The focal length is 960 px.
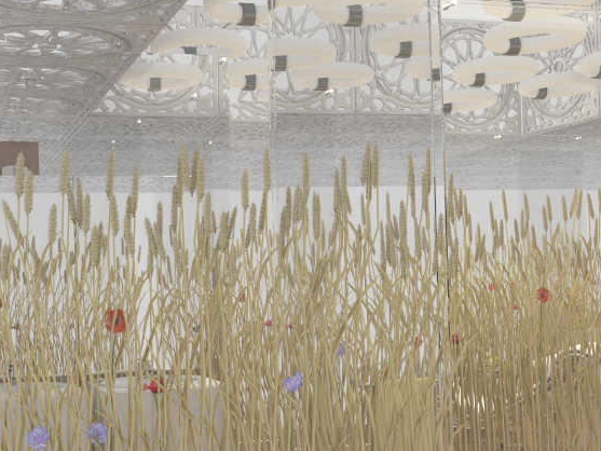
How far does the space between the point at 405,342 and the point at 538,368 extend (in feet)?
6.09

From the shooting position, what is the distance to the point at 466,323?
453 centimetres

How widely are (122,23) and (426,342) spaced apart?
1344mm

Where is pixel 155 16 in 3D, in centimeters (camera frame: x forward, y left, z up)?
(279, 42, 61)

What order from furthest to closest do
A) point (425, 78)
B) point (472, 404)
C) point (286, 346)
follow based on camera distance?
point (472, 404), point (425, 78), point (286, 346)

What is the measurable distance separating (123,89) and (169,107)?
0.47ft

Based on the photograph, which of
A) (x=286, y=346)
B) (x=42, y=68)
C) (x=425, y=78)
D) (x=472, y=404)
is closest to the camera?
(x=42, y=68)

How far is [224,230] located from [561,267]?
242 centimetres

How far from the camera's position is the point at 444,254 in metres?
3.08

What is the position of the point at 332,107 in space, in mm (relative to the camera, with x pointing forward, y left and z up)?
(2973, -96, 359)

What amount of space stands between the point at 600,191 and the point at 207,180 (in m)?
2.66

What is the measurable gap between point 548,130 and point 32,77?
2.86 m

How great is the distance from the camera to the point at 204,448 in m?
2.75

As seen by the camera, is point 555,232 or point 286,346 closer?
point 286,346

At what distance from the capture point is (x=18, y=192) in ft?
8.55

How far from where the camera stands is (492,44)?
467cm

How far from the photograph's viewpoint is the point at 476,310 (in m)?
4.55

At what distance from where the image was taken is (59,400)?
2.61 m

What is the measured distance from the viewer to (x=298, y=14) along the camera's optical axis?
9.69ft

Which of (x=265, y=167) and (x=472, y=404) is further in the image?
(x=472, y=404)

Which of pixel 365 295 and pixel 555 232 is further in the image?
pixel 555 232

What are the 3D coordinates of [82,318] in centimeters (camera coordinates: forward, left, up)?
(265, 61, -26)

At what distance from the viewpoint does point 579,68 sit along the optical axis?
15.9 ft
